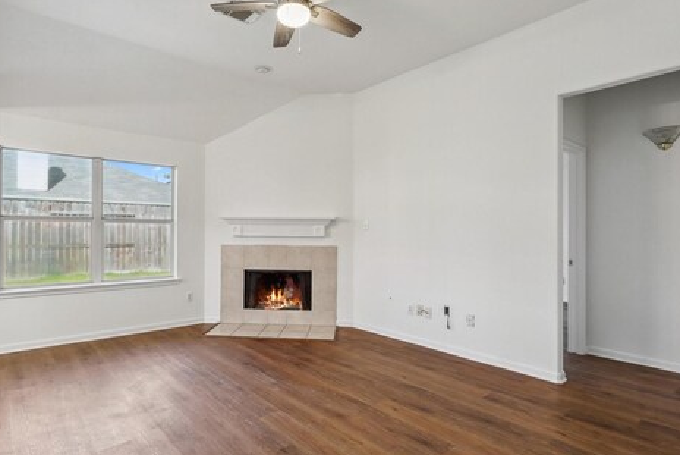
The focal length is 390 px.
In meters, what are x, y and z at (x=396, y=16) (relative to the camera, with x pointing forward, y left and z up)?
(3.25, -0.44, 1.72)

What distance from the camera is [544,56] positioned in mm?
3373

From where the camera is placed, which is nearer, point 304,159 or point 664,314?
point 664,314

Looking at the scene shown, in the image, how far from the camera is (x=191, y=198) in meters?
4.99

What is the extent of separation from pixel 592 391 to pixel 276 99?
4353 millimetres

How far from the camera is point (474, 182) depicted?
3815 mm

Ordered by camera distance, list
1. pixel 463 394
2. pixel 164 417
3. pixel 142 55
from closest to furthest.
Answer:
pixel 164 417
pixel 463 394
pixel 142 55

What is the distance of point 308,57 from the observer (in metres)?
3.94

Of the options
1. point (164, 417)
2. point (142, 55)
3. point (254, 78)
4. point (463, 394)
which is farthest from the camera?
point (254, 78)

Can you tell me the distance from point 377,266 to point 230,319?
2.04 m

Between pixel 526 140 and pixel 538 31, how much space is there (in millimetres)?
892

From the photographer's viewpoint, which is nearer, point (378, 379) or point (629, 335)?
point (378, 379)

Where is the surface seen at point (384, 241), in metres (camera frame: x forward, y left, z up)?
(4.64, -0.51, -0.17)

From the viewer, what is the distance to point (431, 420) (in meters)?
2.53

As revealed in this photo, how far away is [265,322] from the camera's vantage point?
4.94m

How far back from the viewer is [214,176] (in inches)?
201

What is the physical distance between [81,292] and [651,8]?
5.64 meters

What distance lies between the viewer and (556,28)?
3314 mm

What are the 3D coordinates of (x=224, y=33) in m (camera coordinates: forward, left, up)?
(3.33, 1.02, 1.69)

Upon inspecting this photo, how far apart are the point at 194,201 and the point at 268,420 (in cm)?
338

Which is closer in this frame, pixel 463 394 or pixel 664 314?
pixel 463 394

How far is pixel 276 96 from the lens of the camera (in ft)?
15.7

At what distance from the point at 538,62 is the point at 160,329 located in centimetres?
485
